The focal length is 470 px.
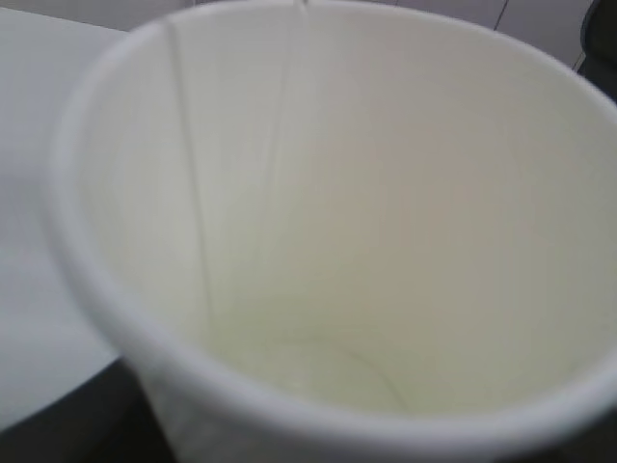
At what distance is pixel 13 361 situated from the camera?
8.06 inches

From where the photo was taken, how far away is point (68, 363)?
209 millimetres

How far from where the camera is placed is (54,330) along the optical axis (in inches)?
8.65

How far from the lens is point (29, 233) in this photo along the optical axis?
0.855 ft

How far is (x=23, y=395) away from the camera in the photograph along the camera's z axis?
19.5 cm

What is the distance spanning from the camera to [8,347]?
20.9 cm

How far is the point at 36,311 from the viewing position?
0.740ft

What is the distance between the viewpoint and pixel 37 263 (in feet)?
0.808
